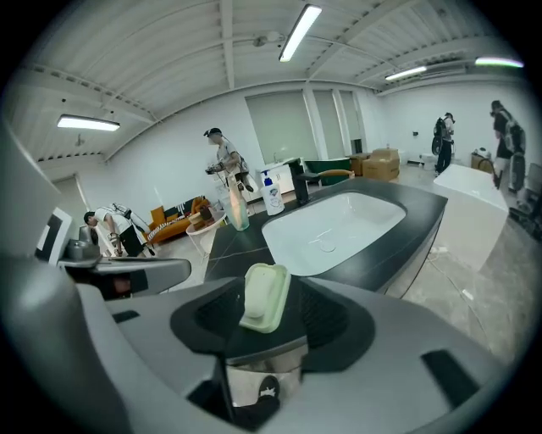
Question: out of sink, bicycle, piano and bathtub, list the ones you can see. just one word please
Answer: sink

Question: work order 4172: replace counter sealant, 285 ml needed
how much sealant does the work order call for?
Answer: it calls for 285 ml of sealant.

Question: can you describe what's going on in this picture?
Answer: it's a fisheye view of a bright white room, with a gripper in the foreground near a dark counter. a few people wearing caps and backpack-like gear are standing or bending around the room. there are also boxes and other furniture toward the back.

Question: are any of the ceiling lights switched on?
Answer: yes, they're on

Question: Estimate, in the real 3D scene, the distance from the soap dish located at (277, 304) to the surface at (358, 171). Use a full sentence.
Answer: Between the soap dish located at (277, 304) and the surface at (358, 171), the distance is 3.52 m.

